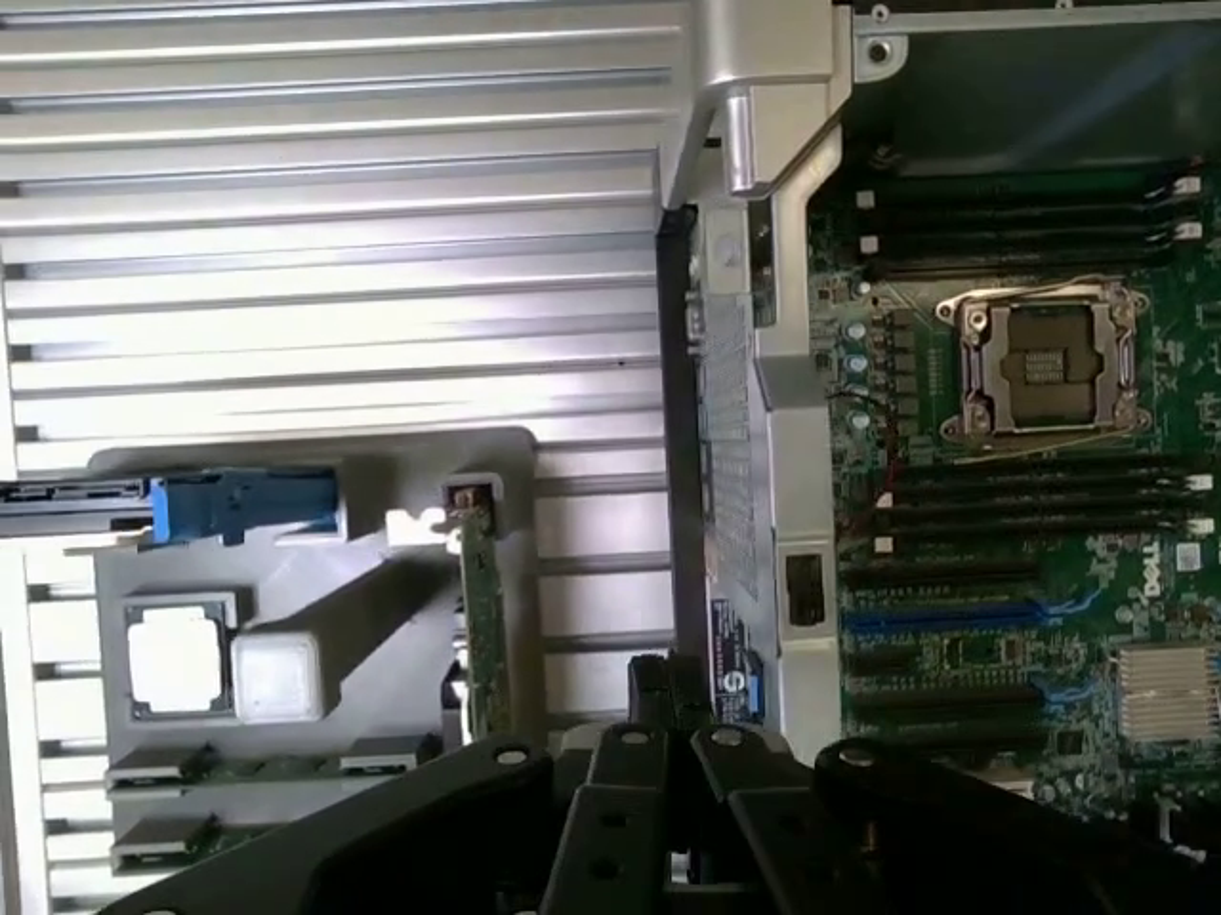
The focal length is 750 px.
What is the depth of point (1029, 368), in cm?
35.0
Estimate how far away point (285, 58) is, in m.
0.37
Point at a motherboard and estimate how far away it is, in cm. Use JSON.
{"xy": [1015, 334], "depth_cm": 34.9}
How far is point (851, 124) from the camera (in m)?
0.29
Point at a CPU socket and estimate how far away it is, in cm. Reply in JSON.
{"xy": [1050, 351], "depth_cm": 35.1}
